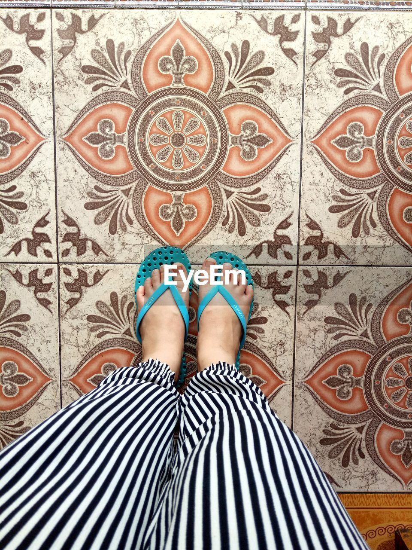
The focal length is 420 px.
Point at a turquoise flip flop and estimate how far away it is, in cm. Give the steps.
Position in the image: (146, 273)
Endpoints: (159, 249), (176, 387)
Size in the image = sqrt((176 - 159)^2 + (387 - 249)^2) = 139 px
Real size: about 22.8 cm
Distance = focal length * real size / size in the image = 420 * 22.8 / 139 = 68.9 cm
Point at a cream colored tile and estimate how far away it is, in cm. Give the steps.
Position in the image: (211, 88)
Endpoints: (57, 145), (298, 121)
Size in the image = sqrt((298 - 57)^2 + (145 - 121)^2) = 242 px
Real size: about 39.0 cm
Distance = focal length * real size / size in the image = 420 * 39.0 / 242 = 67.7 cm
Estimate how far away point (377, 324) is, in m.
0.695
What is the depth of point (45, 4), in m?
0.664
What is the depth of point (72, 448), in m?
0.436
